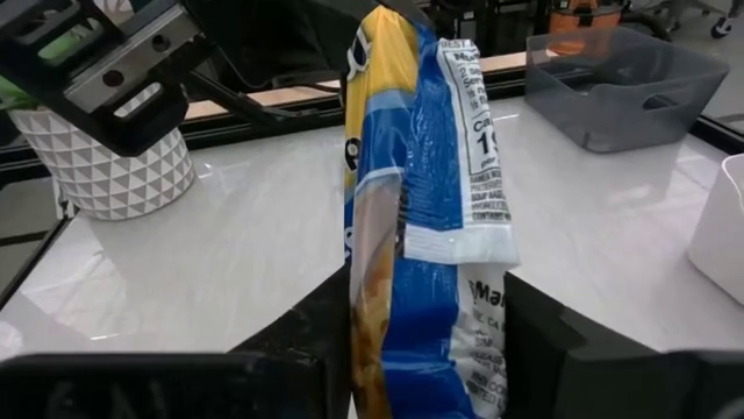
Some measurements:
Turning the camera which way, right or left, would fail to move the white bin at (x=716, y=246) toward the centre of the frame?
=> Left.
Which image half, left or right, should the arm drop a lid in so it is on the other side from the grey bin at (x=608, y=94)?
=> Left.
